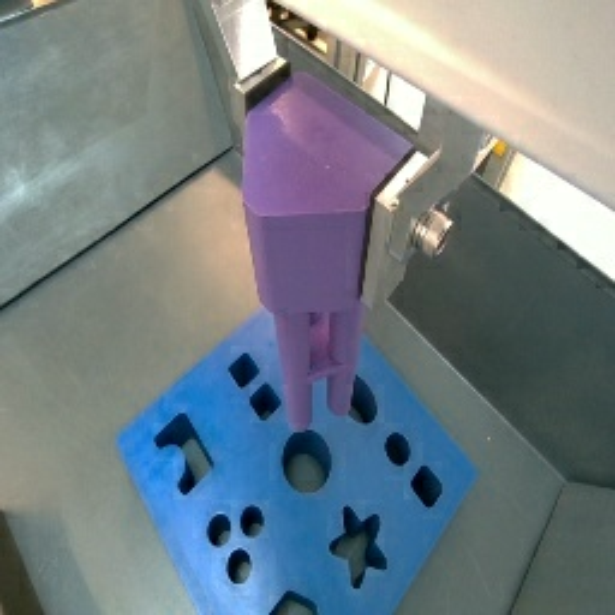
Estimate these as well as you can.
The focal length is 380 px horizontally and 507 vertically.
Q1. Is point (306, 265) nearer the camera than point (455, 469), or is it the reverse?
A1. point (306, 265)

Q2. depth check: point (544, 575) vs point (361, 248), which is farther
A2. point (544, 575)

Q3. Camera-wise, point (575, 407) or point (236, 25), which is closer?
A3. point (236, 25)

